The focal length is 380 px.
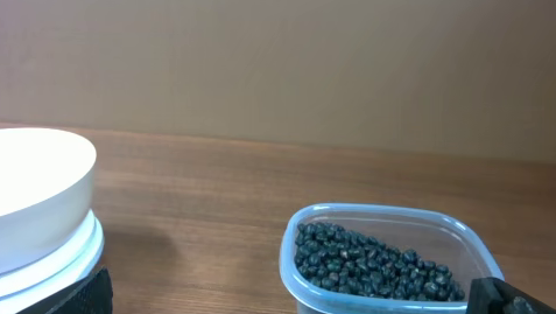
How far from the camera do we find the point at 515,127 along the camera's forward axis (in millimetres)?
591

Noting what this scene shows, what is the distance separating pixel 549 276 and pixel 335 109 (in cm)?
35.9

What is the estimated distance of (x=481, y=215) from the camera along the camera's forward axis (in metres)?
0.46

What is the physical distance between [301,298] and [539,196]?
438mm

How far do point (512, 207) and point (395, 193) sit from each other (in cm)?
15.2

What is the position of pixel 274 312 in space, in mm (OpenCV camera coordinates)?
(-2, 131, 319)

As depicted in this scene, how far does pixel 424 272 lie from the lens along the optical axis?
31.3 cm

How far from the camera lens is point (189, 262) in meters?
0.37

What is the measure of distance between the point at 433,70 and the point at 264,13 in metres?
0.27

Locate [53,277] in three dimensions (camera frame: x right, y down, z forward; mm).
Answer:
(-180, 96, 309)

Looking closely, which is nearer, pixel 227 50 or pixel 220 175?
pixel 220 175

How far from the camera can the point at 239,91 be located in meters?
0.61

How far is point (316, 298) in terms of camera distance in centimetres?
24.3

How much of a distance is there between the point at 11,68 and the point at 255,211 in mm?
488

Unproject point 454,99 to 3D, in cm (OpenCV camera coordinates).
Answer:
(27.8, -9.0, 58.1)

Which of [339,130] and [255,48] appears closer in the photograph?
[255,48]

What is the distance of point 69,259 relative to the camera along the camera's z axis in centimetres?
32.0

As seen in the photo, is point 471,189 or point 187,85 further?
point 187,85

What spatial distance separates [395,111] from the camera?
1.961 feet

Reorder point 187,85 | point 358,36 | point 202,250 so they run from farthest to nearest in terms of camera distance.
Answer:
point 187,85, point 358,36, point 202,250

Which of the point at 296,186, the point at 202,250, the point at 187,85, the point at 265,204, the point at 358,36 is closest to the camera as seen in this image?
the point at 202,250

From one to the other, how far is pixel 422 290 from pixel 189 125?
460 millimetres

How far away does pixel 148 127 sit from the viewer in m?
0.65
